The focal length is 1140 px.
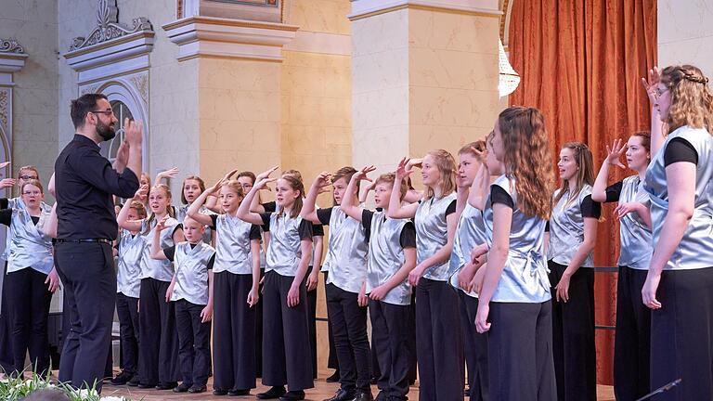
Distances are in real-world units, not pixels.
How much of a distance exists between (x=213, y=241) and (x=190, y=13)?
2578mm

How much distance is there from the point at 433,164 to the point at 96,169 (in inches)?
76.5

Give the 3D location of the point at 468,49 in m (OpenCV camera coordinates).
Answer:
(0.84, -1.14, 8.60)

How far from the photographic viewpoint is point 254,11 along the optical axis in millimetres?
11094

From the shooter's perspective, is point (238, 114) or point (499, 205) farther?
point (238, 114)

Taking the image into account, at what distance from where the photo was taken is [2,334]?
940cm

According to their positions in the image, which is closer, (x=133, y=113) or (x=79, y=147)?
(x=79, y=147)

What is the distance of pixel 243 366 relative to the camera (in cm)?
812

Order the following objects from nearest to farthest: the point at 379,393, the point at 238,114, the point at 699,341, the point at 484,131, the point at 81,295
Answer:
1. the point at 699,341
2. the point at 81,295
3. the point at 379,393
4. the point at 484,131
5. the point at 238,114

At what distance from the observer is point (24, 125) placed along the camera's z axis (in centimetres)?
1379

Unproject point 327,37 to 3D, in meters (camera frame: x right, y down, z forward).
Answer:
(-0.31, -1.73, 12.14)

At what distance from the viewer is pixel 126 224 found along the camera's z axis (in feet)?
28.9

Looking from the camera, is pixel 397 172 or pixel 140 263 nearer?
pixel 397 172

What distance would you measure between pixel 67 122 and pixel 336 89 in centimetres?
371

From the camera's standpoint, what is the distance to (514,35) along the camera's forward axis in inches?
418

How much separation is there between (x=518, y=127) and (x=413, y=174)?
3.83 meters

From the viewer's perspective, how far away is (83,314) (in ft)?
18.7

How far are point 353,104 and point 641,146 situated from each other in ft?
10.9

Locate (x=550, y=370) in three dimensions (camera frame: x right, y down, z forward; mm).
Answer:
(792, 697, 4668)

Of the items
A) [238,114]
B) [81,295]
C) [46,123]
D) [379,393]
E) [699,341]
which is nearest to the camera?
[699,341]

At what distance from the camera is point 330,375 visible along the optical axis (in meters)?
9.51

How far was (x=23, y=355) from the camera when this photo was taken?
29.4ft

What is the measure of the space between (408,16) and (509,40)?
2.52 m
